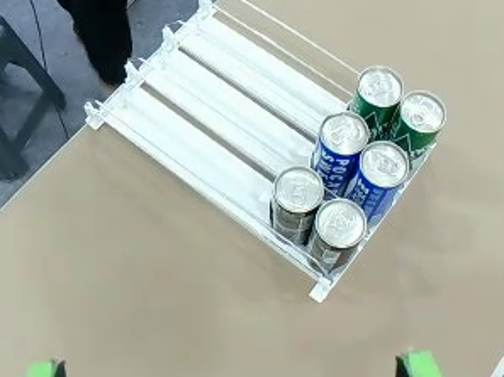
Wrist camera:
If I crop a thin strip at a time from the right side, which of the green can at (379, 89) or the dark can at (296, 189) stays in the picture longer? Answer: the dark can
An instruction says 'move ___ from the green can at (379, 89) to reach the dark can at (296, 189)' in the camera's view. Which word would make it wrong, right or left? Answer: right
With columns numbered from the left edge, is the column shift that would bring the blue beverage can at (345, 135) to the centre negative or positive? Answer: negative
